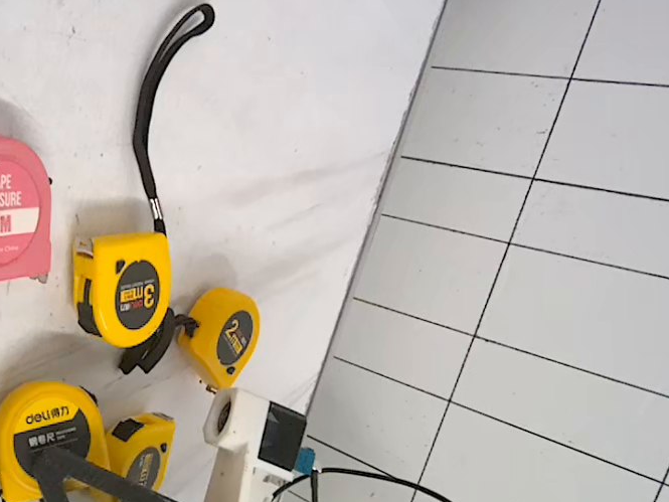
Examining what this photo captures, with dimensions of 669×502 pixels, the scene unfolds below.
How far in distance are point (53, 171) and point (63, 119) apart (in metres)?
0.023

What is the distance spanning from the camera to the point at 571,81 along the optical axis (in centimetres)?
70.0

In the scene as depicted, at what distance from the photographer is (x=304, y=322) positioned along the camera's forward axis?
610mm

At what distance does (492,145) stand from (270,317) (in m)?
0.274

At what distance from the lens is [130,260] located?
34.0 cm

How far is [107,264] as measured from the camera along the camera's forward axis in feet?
1.069

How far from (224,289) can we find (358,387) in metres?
0.301

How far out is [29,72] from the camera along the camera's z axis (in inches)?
11.36

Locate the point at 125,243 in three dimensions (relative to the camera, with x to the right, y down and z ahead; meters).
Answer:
(-0.104, -0.005, 0.336)

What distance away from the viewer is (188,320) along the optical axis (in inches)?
16.47

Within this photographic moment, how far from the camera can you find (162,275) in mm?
369

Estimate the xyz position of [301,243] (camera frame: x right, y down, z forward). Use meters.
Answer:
(-0.029, -0.004, 0.566)

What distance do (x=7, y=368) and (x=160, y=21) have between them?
0.184 m

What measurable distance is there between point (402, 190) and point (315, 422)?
23.0 centimetres

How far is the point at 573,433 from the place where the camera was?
0.648 m

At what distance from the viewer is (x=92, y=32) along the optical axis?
31.8cm

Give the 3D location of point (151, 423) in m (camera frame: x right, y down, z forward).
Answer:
(-0.109, 0.098, 0.400)

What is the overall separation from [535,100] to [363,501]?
373mm
